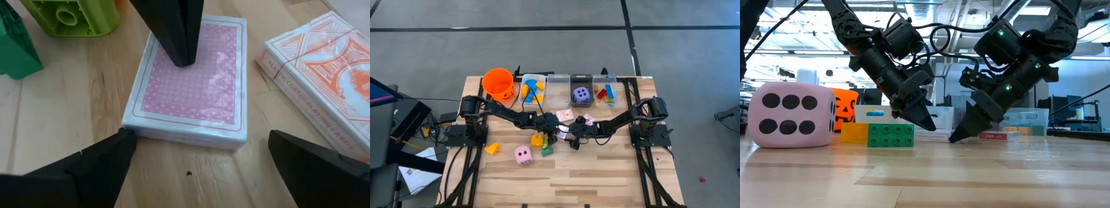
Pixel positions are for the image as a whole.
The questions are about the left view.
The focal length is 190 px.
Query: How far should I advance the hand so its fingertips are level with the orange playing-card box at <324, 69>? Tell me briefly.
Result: Approx. 1.9 cm.
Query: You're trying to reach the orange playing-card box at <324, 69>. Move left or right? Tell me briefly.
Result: The answer is right.
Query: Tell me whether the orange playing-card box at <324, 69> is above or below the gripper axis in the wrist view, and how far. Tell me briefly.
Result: Move 3.6 cm up.
